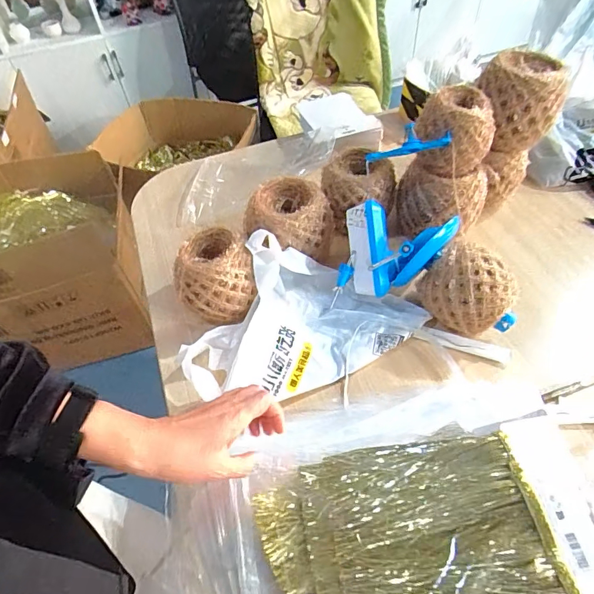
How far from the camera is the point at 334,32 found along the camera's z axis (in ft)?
5.29

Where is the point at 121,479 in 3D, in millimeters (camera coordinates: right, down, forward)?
(-272, 282, 668)

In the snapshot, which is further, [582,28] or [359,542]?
[582,28]

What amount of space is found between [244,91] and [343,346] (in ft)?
6.93

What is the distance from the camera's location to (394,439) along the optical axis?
467mm

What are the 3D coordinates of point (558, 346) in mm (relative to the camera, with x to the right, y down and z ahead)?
(459, 86, 756)

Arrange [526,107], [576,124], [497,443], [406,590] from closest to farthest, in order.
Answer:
[406,590], [497,443], [526,107], [576,124]

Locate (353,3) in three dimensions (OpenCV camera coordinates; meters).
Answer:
(0.204, -1.065, 1.563)

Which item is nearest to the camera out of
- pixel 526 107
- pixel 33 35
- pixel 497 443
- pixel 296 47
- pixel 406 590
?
pixel 406 590

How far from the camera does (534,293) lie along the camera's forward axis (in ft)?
2.61

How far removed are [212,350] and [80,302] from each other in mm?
815

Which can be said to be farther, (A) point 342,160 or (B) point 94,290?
(B) point 94,290

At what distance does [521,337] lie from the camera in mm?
743

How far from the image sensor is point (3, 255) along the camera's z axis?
1179 mm

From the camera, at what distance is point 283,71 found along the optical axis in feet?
5.88

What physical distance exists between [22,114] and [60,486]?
1.90 metres

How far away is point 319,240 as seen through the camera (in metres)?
0.74

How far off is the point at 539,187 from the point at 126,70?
82.51 inches

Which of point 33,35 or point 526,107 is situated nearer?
point 526,107

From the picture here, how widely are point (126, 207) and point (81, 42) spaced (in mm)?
1140

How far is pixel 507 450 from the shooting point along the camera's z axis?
40.3 cm

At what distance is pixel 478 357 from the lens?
0.67 m

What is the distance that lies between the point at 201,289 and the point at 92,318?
2.920 feet
